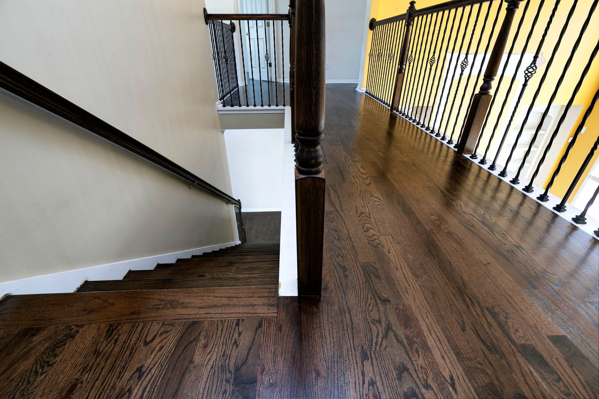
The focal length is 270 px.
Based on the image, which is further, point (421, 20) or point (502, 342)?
point (421, 20)

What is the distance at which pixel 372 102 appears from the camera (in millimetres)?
4051

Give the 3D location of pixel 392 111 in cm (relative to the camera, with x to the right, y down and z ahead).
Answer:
(115, -110, 340)

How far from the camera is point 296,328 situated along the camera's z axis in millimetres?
876

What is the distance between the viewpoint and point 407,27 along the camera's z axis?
2.98 metres

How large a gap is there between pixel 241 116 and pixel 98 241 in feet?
9.47

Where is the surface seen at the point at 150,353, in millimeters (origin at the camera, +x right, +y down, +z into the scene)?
(-447, 462, 822)

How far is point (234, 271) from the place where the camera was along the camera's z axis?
5.88ft

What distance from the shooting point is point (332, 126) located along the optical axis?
289 cm

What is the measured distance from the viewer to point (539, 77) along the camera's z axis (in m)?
5.34

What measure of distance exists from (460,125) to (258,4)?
4.98 m

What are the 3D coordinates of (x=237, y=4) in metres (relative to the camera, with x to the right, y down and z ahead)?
(-1.07, -3.34, 4.68)

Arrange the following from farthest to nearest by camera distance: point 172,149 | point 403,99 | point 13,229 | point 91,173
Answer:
point 403,99
point 172,149
point 91,173
point 13,229

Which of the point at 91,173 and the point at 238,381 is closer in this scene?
the point at 238,381

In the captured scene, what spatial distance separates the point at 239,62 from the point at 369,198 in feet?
16.3

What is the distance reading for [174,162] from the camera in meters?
2.18

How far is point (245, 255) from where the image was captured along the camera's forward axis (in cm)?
263

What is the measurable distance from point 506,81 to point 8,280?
7654 millimetres

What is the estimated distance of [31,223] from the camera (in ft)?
3.59

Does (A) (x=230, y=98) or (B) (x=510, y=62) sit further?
(B) (x=510, y=62)

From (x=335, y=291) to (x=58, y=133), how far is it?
52.4 inches

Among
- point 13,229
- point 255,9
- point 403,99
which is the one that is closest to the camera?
point 13,229

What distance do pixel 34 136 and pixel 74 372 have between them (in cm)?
89
